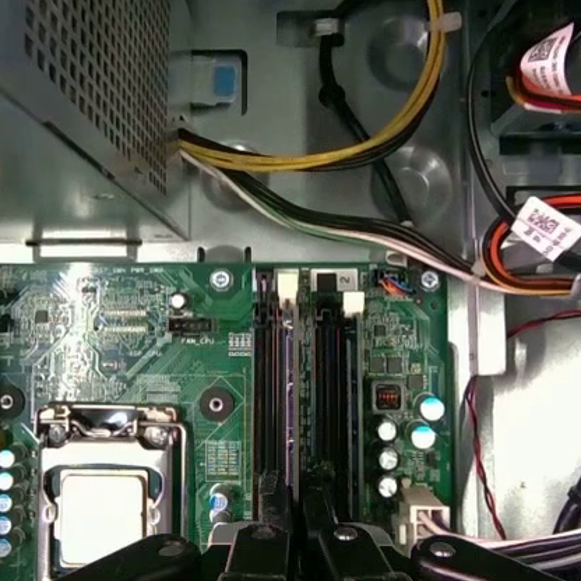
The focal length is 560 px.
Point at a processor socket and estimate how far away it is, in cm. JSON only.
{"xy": [113, 460], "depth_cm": 18.8}
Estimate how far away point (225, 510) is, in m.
0.190
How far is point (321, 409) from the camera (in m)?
0.178
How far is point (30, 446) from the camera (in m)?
0.194
